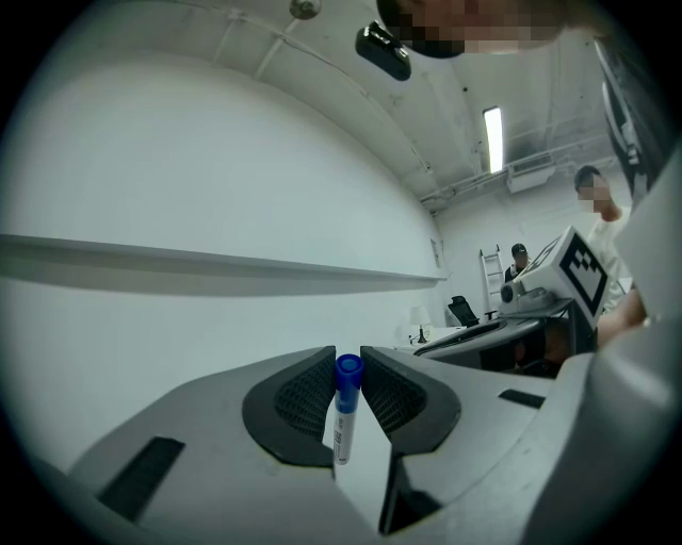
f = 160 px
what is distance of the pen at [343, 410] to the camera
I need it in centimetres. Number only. 10.5
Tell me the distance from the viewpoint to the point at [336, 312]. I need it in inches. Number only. 39.8
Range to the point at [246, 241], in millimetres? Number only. 565
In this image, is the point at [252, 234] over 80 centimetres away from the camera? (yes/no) no
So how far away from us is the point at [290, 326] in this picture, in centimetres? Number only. 77.4
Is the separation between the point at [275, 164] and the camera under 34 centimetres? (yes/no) no
